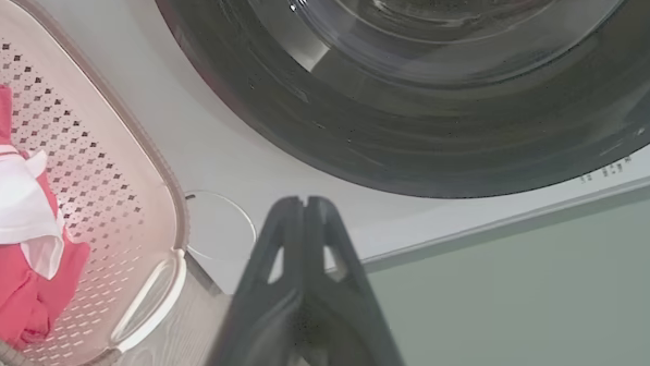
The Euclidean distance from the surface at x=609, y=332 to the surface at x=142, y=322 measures 21.6 inches.
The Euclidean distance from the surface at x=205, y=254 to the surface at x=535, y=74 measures 17.9 inches.
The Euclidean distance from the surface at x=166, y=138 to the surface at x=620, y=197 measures 19.2 inches.
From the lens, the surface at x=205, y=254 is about 27.5 inches away.
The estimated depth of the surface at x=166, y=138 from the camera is 23.5 inches.
